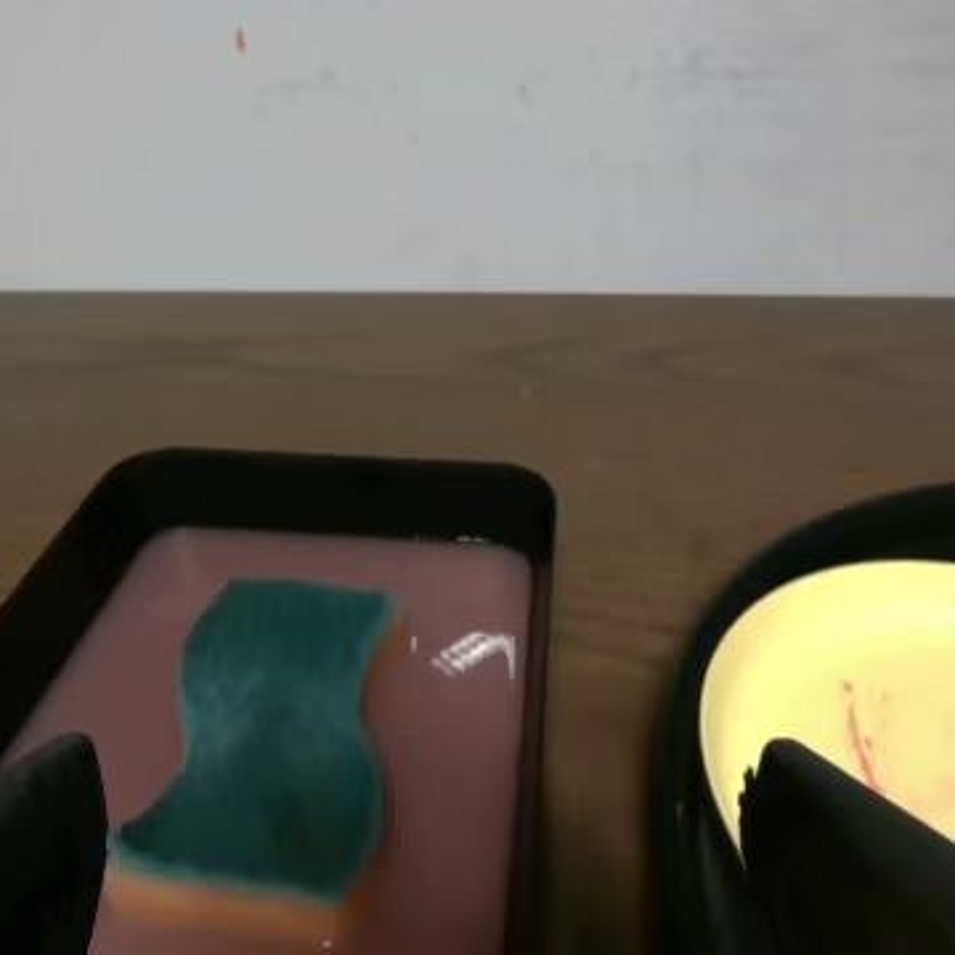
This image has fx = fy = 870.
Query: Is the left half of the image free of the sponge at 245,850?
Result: no
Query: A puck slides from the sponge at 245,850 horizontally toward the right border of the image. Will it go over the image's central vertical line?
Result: yes
